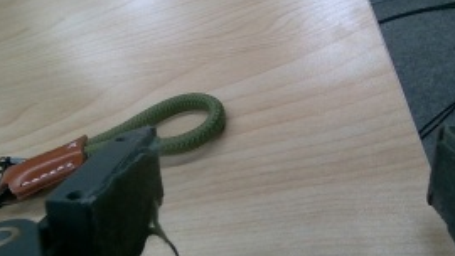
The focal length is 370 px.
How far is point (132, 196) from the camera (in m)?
0.08
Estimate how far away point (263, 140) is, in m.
0.15
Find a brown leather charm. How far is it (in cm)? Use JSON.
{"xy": [44, 170], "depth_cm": 15.3}
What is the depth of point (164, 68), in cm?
20.2
